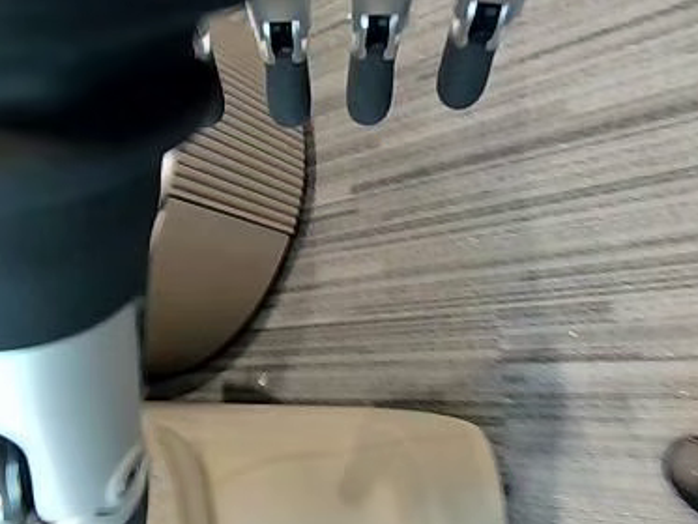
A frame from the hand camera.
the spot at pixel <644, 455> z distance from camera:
58.1 cm.
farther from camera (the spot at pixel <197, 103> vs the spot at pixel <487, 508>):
The spot at pixel <487, 508>.
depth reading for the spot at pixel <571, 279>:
62.3 cm.
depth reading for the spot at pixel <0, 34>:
4.0 cm.
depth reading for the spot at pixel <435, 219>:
69.4 cm.
